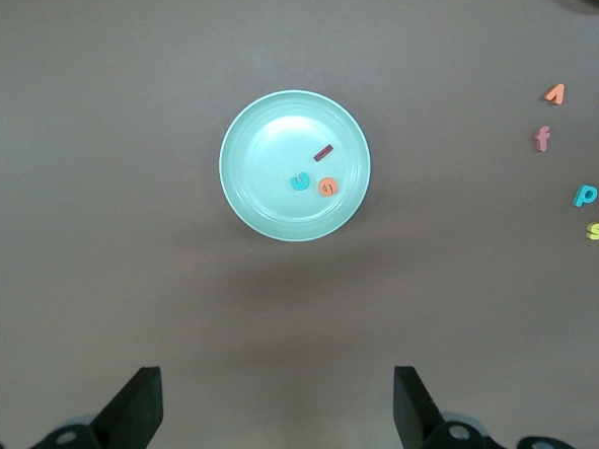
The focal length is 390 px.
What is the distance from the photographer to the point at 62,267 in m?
0.572

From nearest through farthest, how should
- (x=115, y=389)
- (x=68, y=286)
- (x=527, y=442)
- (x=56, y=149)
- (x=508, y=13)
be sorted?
(x=527, y=442)
(x=508, y=13)
(x=56, y=149)
(x=68, y=286)
(x=115, y=389)

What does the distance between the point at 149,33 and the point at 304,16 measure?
0.199 metres

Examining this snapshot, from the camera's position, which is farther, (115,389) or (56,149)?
(115,389)

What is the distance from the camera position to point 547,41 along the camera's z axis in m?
0.504

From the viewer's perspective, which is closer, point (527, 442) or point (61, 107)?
point (527, 442)

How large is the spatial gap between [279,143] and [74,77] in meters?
0.280

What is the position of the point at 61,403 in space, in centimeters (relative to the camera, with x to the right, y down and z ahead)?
(-37.9, 28.6, 62.3)

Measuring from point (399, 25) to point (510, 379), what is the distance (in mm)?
556

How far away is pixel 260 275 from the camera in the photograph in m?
0.575

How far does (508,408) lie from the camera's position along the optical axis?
2.061 feet

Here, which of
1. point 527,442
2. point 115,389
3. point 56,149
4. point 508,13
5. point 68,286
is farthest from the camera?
point 115,389

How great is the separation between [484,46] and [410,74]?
10.2 centimetres

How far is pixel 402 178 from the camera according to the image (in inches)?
21.42

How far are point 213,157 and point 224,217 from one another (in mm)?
84

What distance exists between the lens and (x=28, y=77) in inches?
20.21

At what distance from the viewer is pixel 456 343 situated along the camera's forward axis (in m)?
0.601

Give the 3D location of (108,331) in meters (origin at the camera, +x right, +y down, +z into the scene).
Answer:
(-0.289, 0.163, 0.595)

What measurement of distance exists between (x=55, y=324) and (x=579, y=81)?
82.1 cm

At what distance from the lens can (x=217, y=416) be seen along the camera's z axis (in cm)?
62.8

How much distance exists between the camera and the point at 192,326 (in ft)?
1.947

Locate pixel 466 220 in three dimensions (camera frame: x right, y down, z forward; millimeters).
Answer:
(239, -6, 557)
